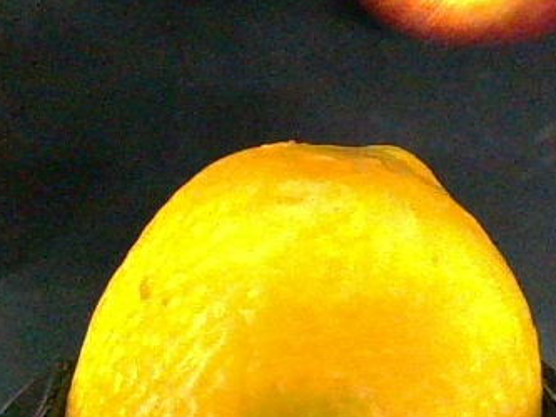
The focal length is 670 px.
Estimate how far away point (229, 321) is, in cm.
7.3
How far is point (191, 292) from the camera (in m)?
0.075
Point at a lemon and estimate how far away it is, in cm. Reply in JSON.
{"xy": [303, 391], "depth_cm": 7.0}
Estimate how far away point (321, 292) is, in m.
0.073
